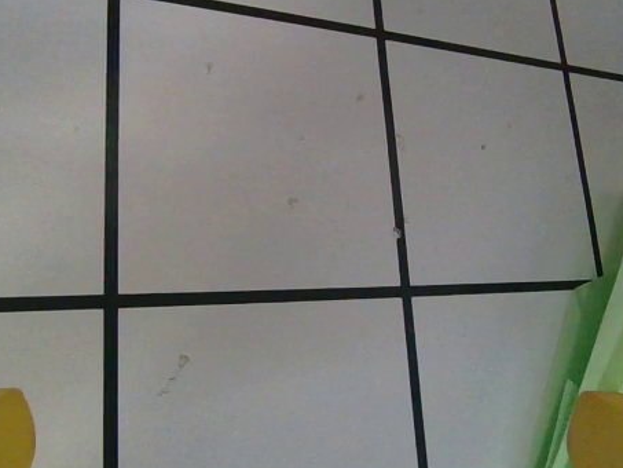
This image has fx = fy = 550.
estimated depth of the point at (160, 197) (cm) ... 16.4
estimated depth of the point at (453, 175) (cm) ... 21.4
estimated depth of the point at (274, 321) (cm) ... 17.2
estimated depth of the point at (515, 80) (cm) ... 23.8
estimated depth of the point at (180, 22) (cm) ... 17.8
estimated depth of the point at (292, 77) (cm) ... 19.2
